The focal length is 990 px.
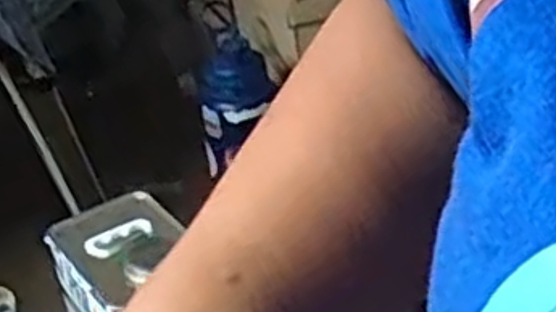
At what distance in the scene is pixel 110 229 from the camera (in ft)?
3.020

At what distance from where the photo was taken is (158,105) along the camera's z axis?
5.720 feet

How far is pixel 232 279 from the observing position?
0.944 feet

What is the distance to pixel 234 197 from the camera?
316 mm

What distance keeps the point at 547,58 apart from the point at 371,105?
0.500 feet

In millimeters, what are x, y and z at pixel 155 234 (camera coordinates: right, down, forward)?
(-113, 73, 915)

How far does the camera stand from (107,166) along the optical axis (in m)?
1.742

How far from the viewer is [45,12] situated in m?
1.498

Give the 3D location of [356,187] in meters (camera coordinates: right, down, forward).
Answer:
(0.025, 0.010, 0.315)

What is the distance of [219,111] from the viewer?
3.546 ft

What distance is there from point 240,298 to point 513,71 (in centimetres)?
12.7

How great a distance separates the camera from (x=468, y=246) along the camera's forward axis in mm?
194

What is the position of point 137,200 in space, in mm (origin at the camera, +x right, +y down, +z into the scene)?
(-135, 43, 955)

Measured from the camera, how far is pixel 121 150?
1.737 meters
